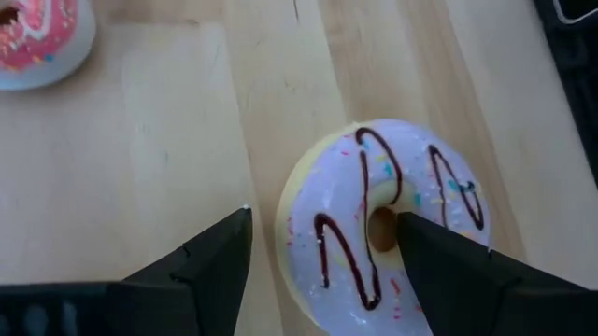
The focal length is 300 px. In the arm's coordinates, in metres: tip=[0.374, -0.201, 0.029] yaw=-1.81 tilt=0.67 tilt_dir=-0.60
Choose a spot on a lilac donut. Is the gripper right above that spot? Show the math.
Lilac donut: pixel (388, 220)
Where the gripper would land: (330, 222)
Offset right in the image ≈ 0.018 m
Offset up in the image ≈ 0.001 m
Image right, in the arm's axes = (cos(yaw), sin(yaw)) = (cos(-1.81), sin(-1.81)) = (-0.237, -0.972)
Image up, in the arm's axes = (-sin(yaw), cos(yaw)) = (0.972, -0.237)
Move = offset right × image right + offset up × image up = 0.018 × (-0.237, -0.972) + 0.001 × (0.972, -0.237) = (-0.003, -0.018) m
Goal = tip + move = (0.374, -0.201) + (-0.003, -0.018) = (0.371, -0.219) m
Distance to move = √((-0.003)² + (-0.018)²) = 0.018 m
Lined up (within 0.02 m)? 0.018 < 0.02, so yes
